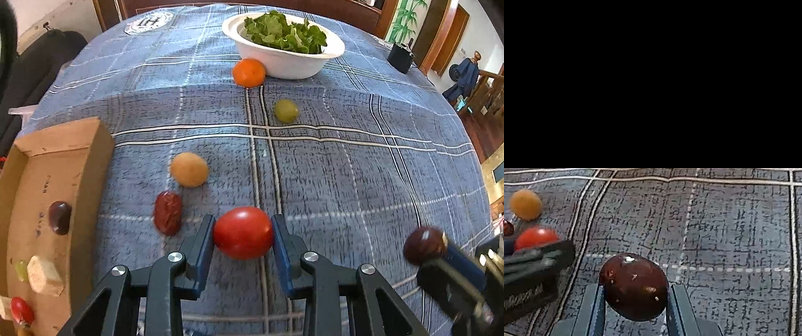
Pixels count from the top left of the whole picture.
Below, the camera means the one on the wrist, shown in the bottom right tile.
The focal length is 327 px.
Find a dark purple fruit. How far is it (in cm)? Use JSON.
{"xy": [633, 288], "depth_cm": 11.7}
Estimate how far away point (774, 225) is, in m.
0.19
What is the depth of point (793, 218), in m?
0.19
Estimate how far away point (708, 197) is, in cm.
22.0
